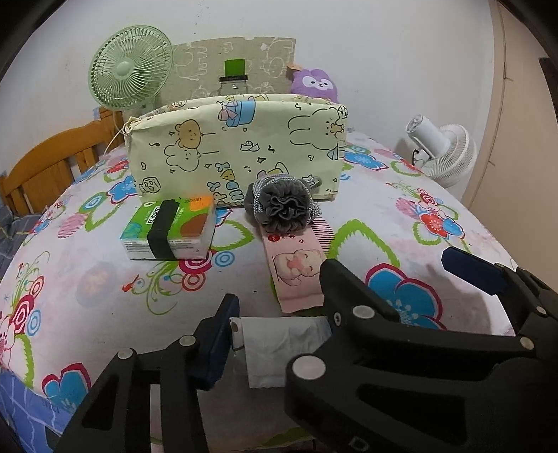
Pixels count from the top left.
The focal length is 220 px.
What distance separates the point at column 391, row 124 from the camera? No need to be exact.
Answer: I'd estimate 71 cm.
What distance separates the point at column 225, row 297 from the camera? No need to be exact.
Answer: I'd estimate 10 cm.
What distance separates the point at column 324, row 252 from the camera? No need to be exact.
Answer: I'd estimate 16 cm.
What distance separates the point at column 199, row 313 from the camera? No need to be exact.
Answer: I'd estimate 12 cm.
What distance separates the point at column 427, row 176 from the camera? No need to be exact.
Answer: I'd estimate 32 cm.
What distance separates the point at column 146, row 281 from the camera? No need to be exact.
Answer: I'd estimate 13 cm.
